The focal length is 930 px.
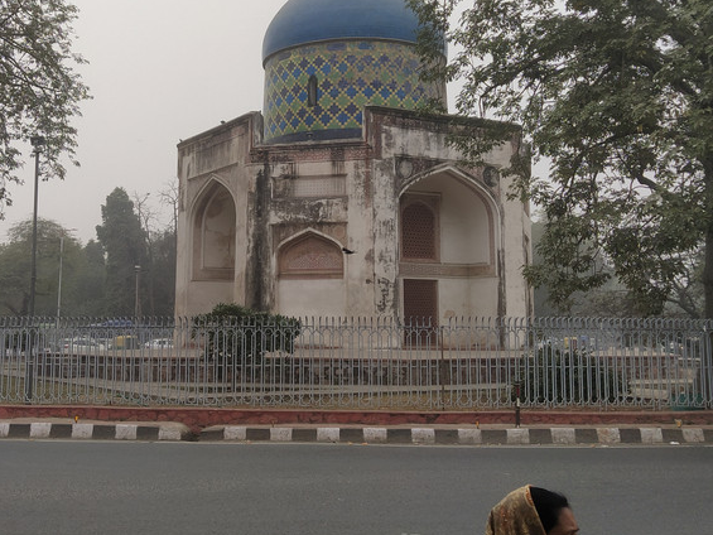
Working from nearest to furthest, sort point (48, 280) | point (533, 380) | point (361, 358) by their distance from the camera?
1. point (533, 380)
2. point (361, 358)
3. point (48, 280)

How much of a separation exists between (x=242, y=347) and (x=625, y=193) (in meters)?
5.64

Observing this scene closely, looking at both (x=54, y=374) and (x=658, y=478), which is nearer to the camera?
(x=658, y=478)

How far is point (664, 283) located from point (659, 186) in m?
1.47

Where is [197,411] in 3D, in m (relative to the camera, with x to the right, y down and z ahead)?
(-1.94, 1.75, 11.38)

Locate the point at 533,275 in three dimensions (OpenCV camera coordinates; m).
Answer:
(2.56, 0.11, 13.77)

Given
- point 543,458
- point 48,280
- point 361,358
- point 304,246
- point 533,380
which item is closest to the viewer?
point 543,458

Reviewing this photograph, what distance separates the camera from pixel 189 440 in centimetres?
1086

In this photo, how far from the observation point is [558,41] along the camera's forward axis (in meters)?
13.1

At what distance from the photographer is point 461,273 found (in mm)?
21560

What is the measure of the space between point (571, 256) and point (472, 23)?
11.9 feet

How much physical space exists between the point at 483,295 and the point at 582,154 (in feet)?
28.5

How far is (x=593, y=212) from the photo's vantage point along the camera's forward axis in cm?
1237

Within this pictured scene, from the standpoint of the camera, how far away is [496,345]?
1406cm

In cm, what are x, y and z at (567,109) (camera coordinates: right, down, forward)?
(274, -207, 1221)

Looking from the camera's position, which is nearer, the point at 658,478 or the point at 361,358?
the point at 658,478

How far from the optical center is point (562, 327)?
11.7 meters

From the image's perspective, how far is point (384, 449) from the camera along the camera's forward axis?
33.4 ft

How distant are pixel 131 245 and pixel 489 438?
50635mm

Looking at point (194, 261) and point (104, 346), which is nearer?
point (104, 346)

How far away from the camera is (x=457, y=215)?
21.9m

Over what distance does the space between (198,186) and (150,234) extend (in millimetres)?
39156

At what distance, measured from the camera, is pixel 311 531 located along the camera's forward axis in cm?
588
